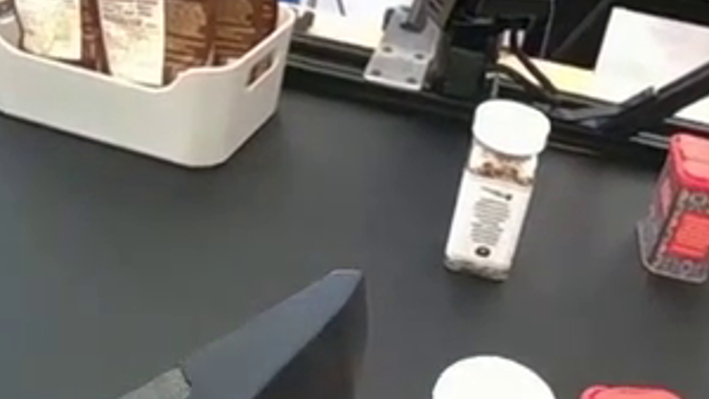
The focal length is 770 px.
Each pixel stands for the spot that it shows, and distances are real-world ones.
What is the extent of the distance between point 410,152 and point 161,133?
7.26 inches

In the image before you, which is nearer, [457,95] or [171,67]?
[171,67]

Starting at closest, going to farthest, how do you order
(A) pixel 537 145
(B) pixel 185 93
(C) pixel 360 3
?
(A) pixel 537 145, (B) pixel 185 93, (C) pixel 360 3

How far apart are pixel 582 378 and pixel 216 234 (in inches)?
9.46

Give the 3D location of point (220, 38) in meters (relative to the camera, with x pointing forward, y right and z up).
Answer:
(0.548, -0.090, 0.111)

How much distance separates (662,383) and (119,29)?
41.0cm

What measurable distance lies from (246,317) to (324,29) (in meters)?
0.402

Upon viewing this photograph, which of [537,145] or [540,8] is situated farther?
[540,8]

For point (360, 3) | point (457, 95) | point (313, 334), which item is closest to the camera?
point (313, 334)

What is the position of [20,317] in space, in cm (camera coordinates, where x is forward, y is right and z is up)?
(42.7, -16.9, -6.1)

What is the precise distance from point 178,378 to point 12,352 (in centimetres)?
36.6

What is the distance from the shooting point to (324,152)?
1.945 feet

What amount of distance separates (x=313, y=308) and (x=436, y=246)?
42.3 centimetres

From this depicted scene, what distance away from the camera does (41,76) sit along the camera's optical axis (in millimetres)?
549

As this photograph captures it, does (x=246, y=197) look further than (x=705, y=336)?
Yes

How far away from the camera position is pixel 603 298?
0.486 metres

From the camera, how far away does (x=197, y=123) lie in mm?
534

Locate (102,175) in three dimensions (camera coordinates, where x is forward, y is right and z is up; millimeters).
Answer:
(538, -163, 16)

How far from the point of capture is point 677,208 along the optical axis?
19.03 inches

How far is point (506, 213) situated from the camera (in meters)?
0.459

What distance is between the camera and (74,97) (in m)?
0.550

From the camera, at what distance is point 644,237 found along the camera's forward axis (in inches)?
20.97

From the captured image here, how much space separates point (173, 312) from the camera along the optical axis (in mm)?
440
